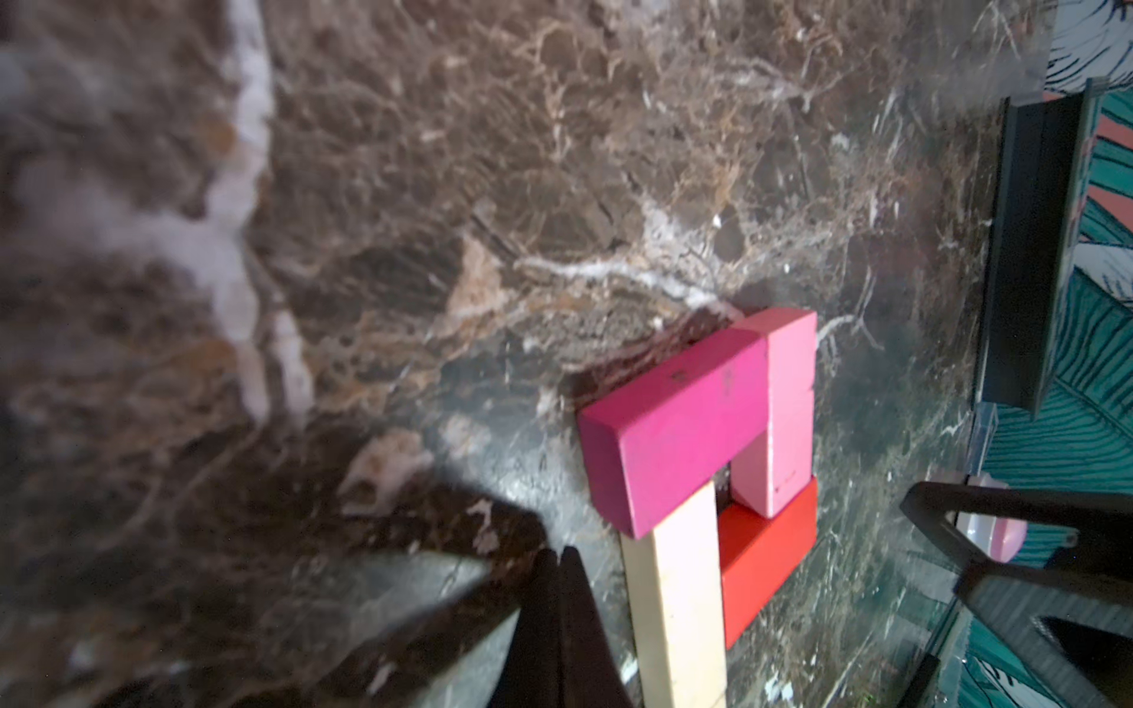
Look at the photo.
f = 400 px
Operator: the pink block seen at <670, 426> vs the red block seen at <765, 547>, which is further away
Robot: The red block is farther.
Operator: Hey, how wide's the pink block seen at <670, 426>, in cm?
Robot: Around 3.3cm across.
